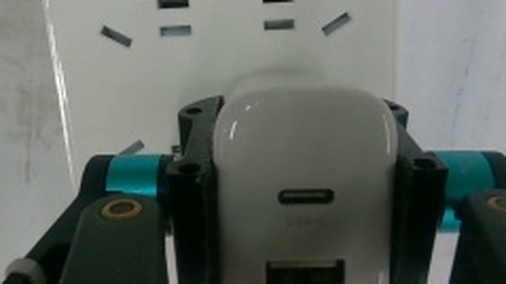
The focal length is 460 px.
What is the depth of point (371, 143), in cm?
8.9
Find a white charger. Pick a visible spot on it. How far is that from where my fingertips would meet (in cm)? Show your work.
Where the fingertips would meet: pixel (287, 198), depth: about 11.2 cm
White charger: pixel (305, 136), depth: about 8.8 cm
Ahead = object depth - fingertip depth = 8.8 - 11.2 = -2.4 cm
Right of the fingertips: about 0.2 cm
Down from the fingertips: about -1.3 cm
Distance = sqrt(ahead^2 + right^2 + down^2) = sqrt((-2.4)^2 + 0.2^2 + (-1.3)^2) = 2.7 cm
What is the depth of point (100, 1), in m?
0.109
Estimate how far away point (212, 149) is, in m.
0.091
